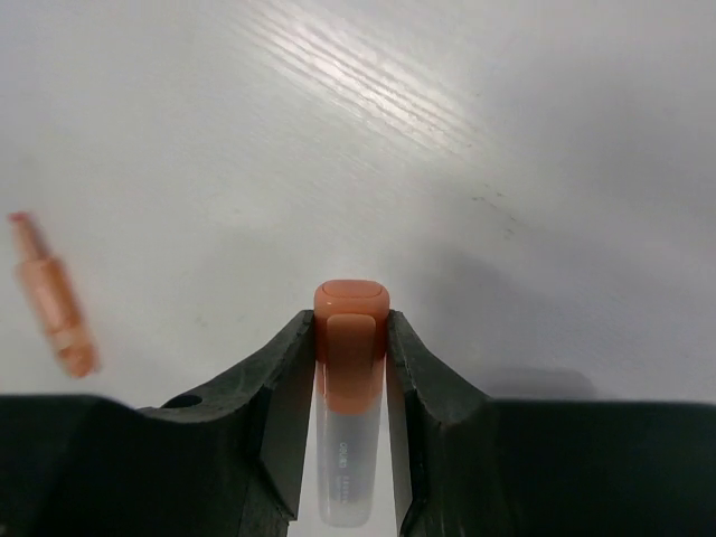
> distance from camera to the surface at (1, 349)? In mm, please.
294 mm
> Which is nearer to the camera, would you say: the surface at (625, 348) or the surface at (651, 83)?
the surface at (651, 83)
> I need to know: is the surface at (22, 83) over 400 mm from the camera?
nope
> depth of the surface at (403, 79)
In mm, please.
184 mm
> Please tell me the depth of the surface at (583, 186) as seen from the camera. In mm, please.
181 mm
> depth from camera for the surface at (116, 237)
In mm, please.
242 mm
